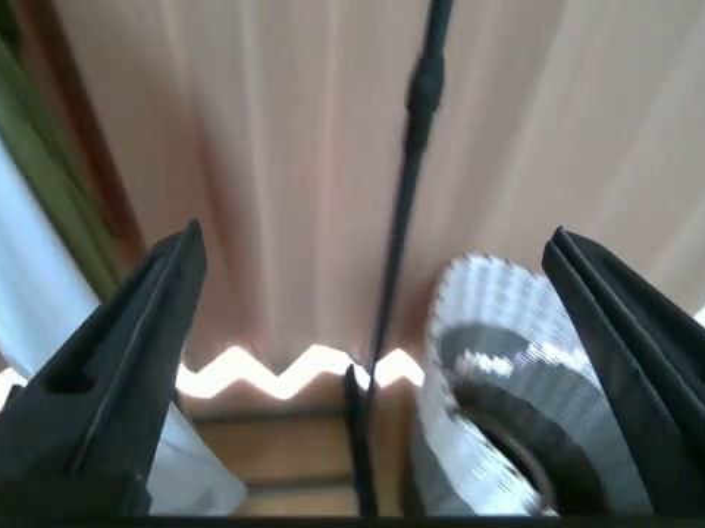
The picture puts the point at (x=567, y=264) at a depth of 6.3 inches.
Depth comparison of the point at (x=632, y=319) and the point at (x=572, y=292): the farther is the point at (x=572, y=292).
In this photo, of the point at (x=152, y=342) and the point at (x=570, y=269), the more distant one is the point at (x=570, y=269).
